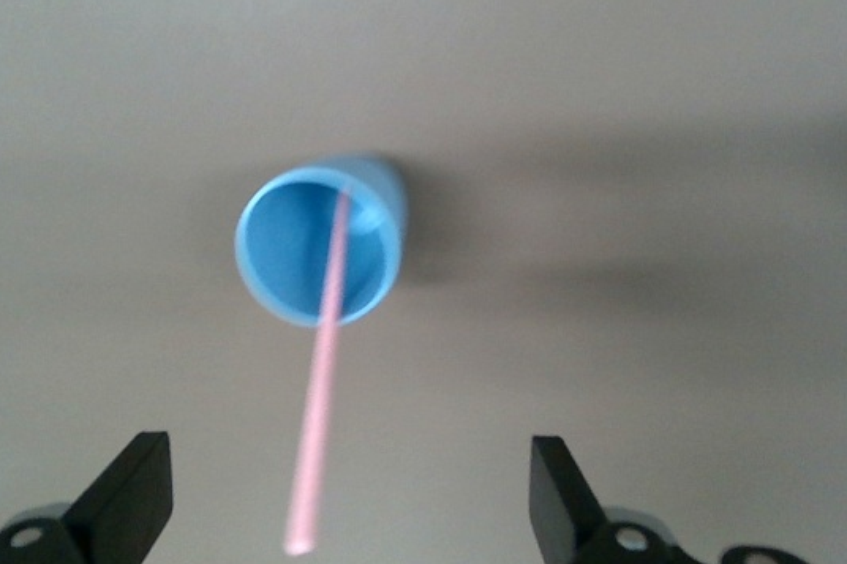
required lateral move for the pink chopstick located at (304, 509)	Left
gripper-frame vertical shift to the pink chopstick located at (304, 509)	Down: 7.2 centimetres
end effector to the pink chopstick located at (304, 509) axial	9.0 centimetres
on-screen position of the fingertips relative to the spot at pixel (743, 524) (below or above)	Above
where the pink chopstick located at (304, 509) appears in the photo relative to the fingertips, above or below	Below
